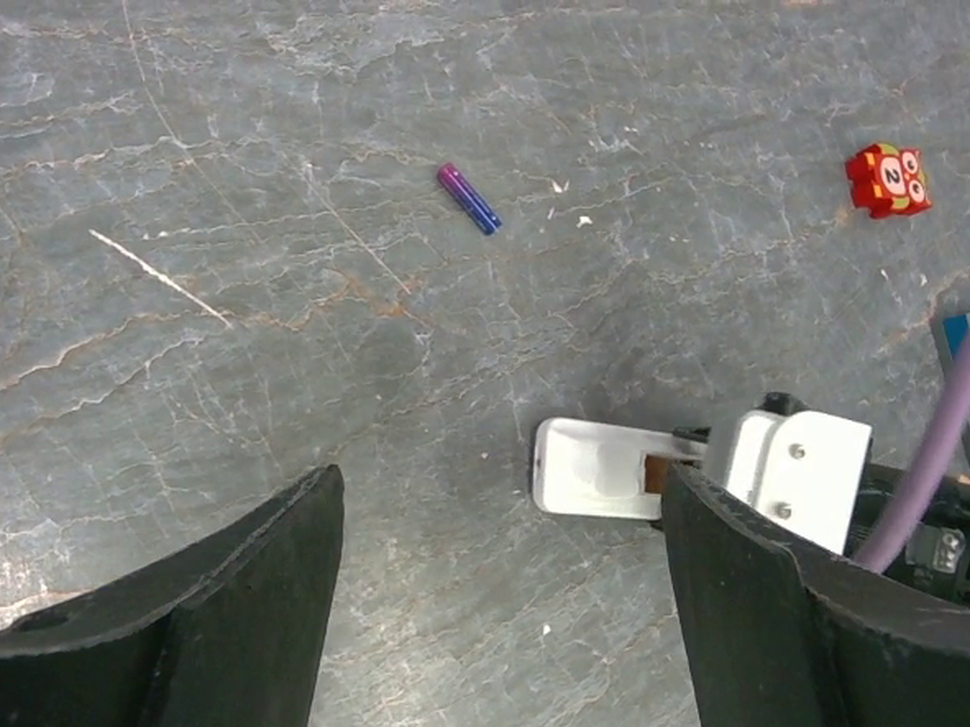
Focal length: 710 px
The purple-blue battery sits 0.265 m from the gripper's fingertips.
